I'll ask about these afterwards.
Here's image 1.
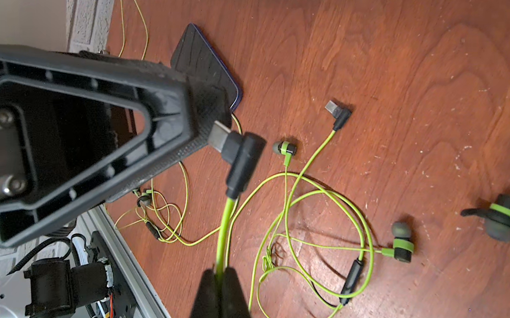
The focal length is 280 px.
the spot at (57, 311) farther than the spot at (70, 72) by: 381 mm
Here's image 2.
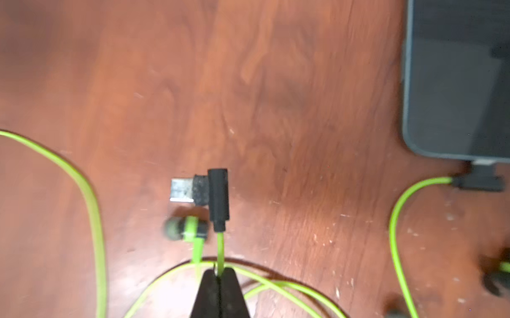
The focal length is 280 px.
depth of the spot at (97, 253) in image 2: 161 mm
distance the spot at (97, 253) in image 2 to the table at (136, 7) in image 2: 136 mm
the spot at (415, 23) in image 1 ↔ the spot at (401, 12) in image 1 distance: 13 mm
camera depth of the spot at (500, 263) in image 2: 151 mm
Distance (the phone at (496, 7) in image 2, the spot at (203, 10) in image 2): 142 mm
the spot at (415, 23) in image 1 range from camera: 209 mm
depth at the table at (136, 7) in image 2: 152 mm
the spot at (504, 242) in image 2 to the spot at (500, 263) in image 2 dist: 9 mm
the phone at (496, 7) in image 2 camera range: 141 mm
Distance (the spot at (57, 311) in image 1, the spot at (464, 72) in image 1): 609 mm
